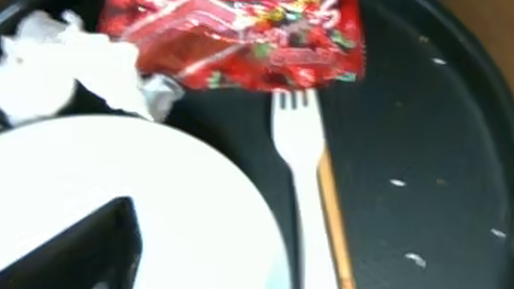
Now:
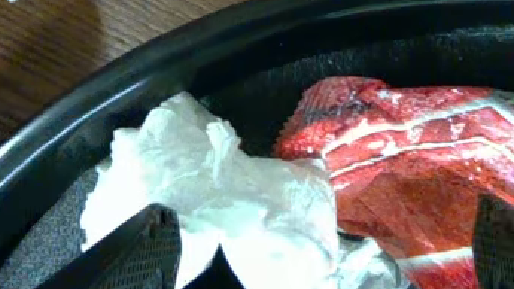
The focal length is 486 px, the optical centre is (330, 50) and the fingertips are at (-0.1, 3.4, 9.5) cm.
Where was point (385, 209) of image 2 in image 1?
[161, 57]
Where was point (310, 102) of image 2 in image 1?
[109, 6]
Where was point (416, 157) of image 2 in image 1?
[171, 29]
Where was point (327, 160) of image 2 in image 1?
[127, 39]
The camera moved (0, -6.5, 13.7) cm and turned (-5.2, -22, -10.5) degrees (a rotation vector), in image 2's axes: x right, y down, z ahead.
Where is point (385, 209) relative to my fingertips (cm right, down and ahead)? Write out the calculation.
In image 1: (161, 57)
Lens distortion: small
Corrected for the turn = (161, 57) rotated by (5.2, 22, 10.5) degrees = (358, 1)
Shift in y = 1 − 209 = -208 px
Pixels from centre = 1 − 50 = -49 px
Depth = (focal length × move down − pixels from centre × move ahead) / shift = (486 × (-6.5) − (-49) × 13.7) / (-208) = (-3159 − (-671.3)) / (-208) = -2487.7 / (-208) = 12.0 cm
Right of the camera = (x − centre x) × depth / focal length = (385 − 330) × 12.0 / 486 = 1.4 cm
Down from the camera = (y − centre y) × depth / focal length = (209 − 50) × 12.0 / 486 = 3.9 cm
Offset = (right, down, depth) − fingertips = (1.4, 3.9, 12.0) − (-0.1, 3.4, 9.5) = (1.5, 0.5, 2.5) cm
Between the fingers? no
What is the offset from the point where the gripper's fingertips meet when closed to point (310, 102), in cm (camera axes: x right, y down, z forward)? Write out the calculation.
In image 1: (109, 6)
Lens distortion: small
Corrected for the turn = (109, 6) rotated by (5.2, 22, 10.5) degrees = (321, -54)
Shift in y = -54 − 102 = -156 px
Pixels from centre = -54 − 50 = -104 px
Depth = (focal length × move down − pixels from centre × move ahead) / shift = (486 × (-6.5) − (-104) × 13.7) / (-156) = (-3159 − (-1424.8)) / (-156) = -1734.2 / (-156) = 11.1 cm
Right of the camera = (x − centre x) × depth / focal length = (310 − 330) × 11.1 / 486 = -0.5 cm
Down from the camera = (y − centre y) × depth / focal length = (102 − 50) × 11.1 / 486 = 1.2 cm
Offset = (right, down, depth) − fingertips = (-0.5, 1.2, 11.1) − (-0.1, 3.4, 9.5) = (-0.4, -2.2, 1.6) cm
Between the fingers? no
